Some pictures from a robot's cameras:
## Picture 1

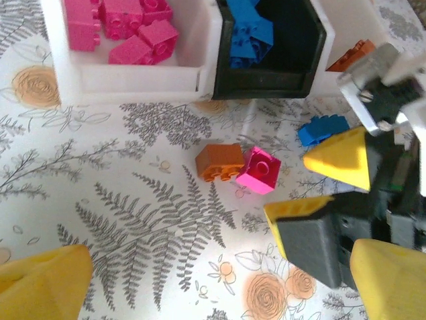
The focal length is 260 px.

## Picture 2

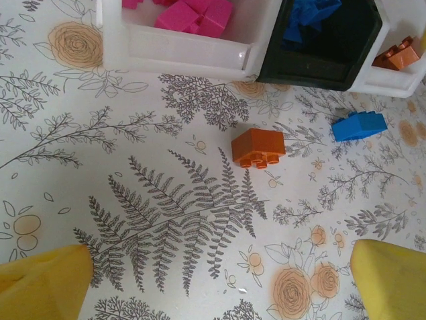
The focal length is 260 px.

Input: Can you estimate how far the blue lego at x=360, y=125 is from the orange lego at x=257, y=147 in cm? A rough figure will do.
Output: That's roughly 13 cm.
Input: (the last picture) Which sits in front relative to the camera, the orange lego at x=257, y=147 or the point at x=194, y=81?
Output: The orange lego at x=257, y=147, it seems.
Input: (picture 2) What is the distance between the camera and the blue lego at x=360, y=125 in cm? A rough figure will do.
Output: 26 cm from the camera.
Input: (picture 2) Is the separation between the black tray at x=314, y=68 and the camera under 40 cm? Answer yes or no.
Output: Yes
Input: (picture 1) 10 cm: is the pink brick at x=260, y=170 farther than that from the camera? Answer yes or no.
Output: Yes
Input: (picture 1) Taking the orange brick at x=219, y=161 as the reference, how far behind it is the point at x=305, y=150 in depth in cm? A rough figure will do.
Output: Close to 9 cm.
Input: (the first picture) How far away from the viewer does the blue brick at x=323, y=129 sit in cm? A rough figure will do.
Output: Around 28 cm.
